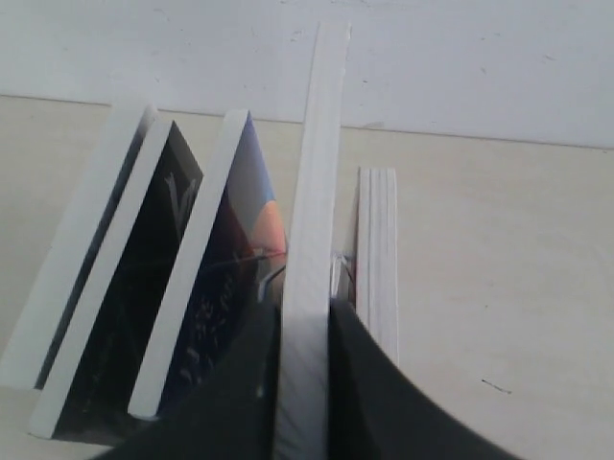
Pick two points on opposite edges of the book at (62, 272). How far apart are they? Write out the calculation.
Actual size ≈ 13.6 cm
Endpoints: (15, 387), (134, 102)
Size in the image = √((134 - 15)² + (387 - 102)²) = 309 px
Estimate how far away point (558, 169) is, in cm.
45.3
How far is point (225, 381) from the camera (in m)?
0.079
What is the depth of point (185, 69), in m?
0.453
